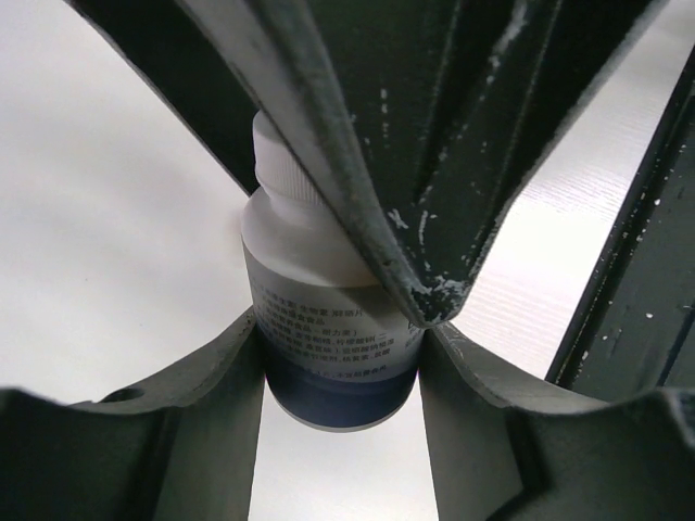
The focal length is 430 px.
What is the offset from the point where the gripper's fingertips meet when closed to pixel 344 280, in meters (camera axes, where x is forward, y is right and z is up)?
(-0.059, 0.000, 0.014)

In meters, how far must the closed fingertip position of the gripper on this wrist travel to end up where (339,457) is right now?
0.260

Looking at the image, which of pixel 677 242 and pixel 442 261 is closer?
pixel 442 261

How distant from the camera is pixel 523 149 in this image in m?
0.069

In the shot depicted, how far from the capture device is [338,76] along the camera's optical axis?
0.045 metres

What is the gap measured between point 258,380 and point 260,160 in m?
0.067

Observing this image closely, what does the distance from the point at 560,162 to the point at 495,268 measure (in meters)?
0.102

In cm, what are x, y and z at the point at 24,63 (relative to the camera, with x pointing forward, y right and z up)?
(40.9, -31.8, 19.5)

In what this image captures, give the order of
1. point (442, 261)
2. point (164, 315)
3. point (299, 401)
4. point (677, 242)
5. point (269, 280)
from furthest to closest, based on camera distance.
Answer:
point (164, 315)
point (677, 242)
point (299, 401)
point (269, 280)
point (442, 261)

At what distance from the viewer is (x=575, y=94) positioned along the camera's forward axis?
0.206 feet

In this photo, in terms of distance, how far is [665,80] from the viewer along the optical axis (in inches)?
13.34

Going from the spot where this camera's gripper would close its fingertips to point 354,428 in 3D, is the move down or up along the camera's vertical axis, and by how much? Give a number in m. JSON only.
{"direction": "down", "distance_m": 0.031}

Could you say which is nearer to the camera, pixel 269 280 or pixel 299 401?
pixel 269 280

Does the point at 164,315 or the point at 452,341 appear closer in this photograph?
the point at 452,341

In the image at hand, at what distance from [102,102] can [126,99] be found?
0.081ft

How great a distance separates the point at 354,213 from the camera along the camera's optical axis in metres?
0.061

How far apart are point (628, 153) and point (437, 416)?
13.12 inches

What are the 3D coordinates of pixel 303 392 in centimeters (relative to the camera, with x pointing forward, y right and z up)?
(11.6, -1.3, -3.5)

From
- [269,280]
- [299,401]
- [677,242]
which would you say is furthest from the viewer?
[677,242]

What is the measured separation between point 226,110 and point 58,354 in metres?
0.392

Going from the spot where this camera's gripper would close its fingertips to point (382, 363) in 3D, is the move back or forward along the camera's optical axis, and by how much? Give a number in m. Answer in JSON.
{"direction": "back", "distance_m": 0.040}

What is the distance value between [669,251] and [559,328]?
0.341 feet

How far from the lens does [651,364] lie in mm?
332

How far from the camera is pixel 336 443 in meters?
0.363

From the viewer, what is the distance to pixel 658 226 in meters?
0.335

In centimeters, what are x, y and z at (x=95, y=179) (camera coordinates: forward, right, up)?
(39.6, -24.2, 7.9)

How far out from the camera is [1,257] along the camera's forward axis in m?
0.407
